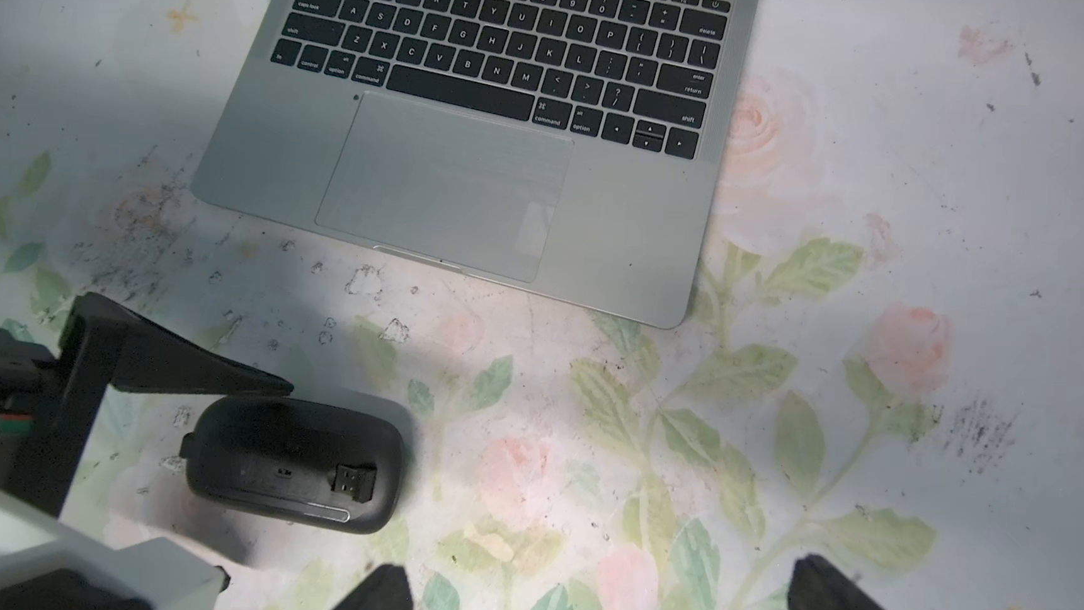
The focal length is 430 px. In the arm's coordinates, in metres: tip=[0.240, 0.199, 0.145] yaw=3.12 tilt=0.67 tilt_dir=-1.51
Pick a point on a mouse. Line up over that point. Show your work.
Mouse: at (291, 459)
Spot straight below the gripper: (606, 487)
Error right in the image ≈ -0.158 m
Error up in the image ≈ 0.014 m
Image right, in the arm's axes = (cos(yaw), sin(yaw)) = (cos(3.12), sin(3.12)) = (-1.000, 0.022)
Image up, in the arm's axes = (-sin(yaw), cos(yaw)) = (-0.022, -1.000)
Move = error right × image right + error up × image up = -0.158 × (-1.000, 0.022) + 0.014 × (-0.022, -1.000) = (0.158, -0.017) m
Target = tip + move = (0.240, 0.199) + (0.158, -0.017) = (0.398, 0.182) m
Length of the move = √(0.158² + (-0.017)²) = 0.159 m
Already lined up (within 0.02 m)? 0.159 ≥ 0.02, so no
